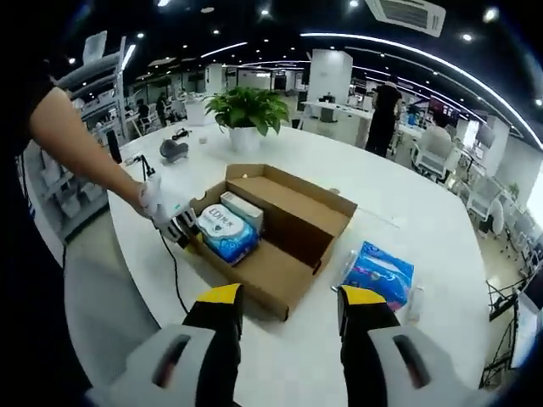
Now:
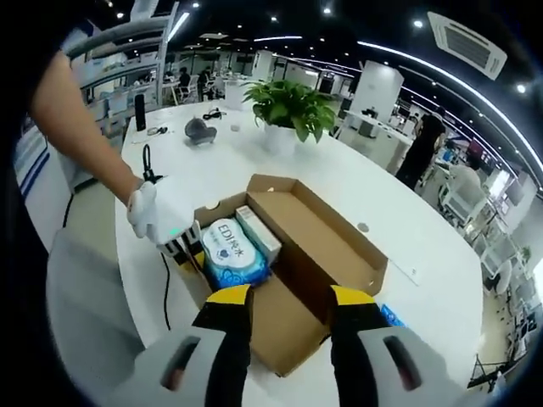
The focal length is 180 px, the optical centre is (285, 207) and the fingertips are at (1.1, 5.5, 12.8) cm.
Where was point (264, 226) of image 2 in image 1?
[245, 202]
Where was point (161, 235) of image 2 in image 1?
[168, 211]
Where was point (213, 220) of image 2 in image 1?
[203, 208]
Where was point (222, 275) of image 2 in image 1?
[220, 244]
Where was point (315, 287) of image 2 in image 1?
[302, 241]
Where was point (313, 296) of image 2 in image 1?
[302, 249]
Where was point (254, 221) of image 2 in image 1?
[236, 200]
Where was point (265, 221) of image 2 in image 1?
[246, 198]
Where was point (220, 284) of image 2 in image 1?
[219, 252]
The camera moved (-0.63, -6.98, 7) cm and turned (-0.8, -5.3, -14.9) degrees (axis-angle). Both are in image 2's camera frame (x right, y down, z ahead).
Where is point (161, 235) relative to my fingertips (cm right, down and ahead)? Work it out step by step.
In image 1: (168, 211)
Lens distortion: too large to triangulate
Depth ≈ 16.4 cm
Right of the camera ≈ -13.9 cm
Down from the camera ≈ 3.1 cm
Offset = (right, down, depth) − fingertips = (-13.9, 3.1, 16.4) − (1.1, 5.5, 12.8) = (-15.0, -2.4, 3.6) cm
Would the fingertips close on that exact spot? no
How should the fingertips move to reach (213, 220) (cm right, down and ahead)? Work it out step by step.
In image 1: (203, 208)
Lens distortion: too large to triangulate
Depth ≈ 32.2 cm
Right of the camera ≈ -13.8 cm
Down from the camera ≈ 2.6 cm
Offset = (right, down, depth) − fingertips = (-13.8, 2.6, 32.2) − (1.1, 5.5, 12.8) = (-14.9, -2.9, 19.4) cm
Would the fingertips close on that exact spot? no
